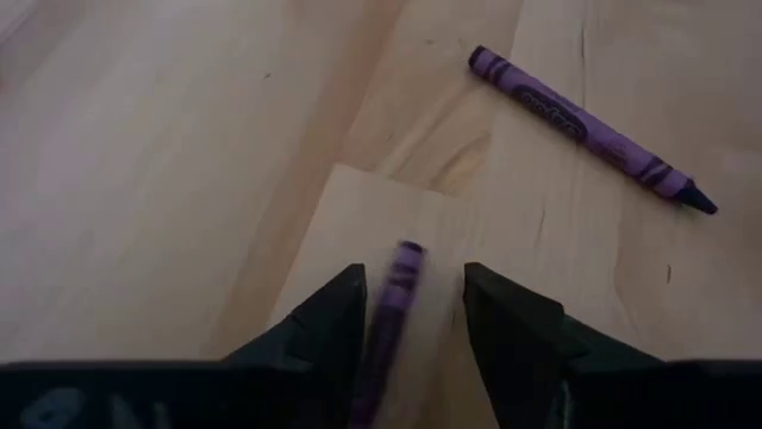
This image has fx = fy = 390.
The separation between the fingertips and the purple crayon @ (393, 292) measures 0.8 cm.
